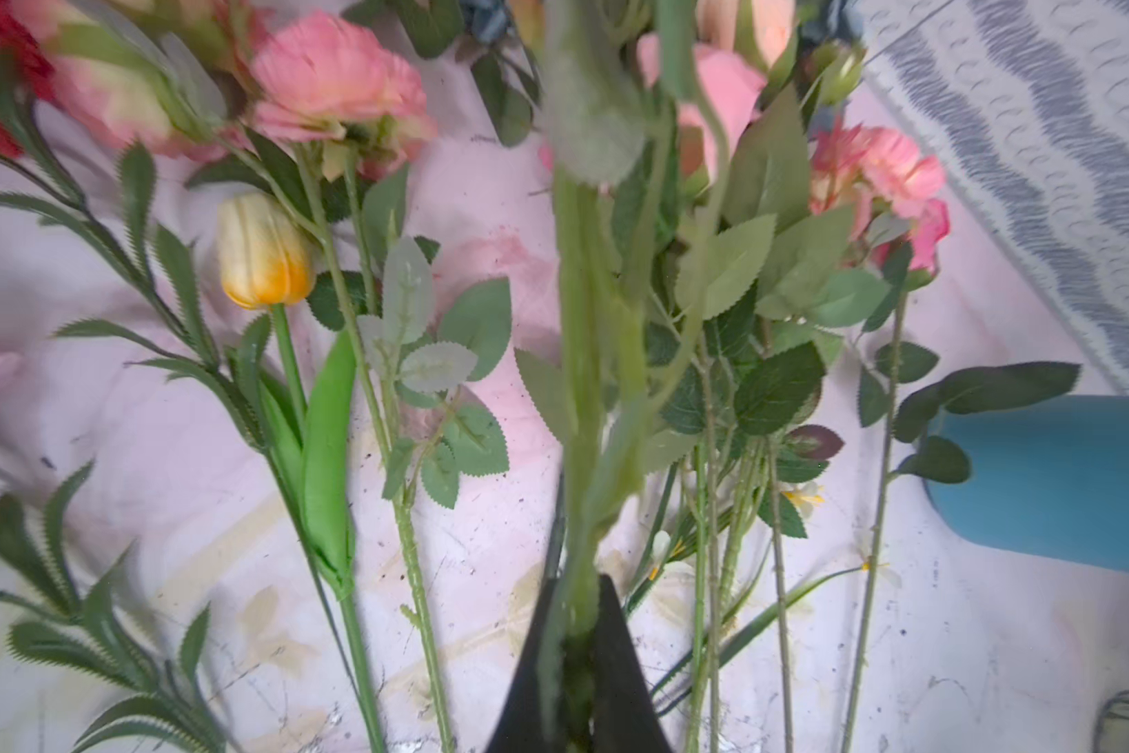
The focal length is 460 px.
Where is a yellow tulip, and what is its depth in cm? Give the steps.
Location: (262, 251)
Edge pixels: (252, 192), (272, 306)
Size in pixels = √((272 - 252)² + (306 - 192)²) = 116 px
Actual size ≈ 4.3 cm
Distance = focal length × actual size / size in pixels = 460 × 4.3 / 116 = 17.1 cm
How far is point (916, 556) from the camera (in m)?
0.321
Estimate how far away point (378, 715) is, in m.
0.203
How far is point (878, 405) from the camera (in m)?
0.284
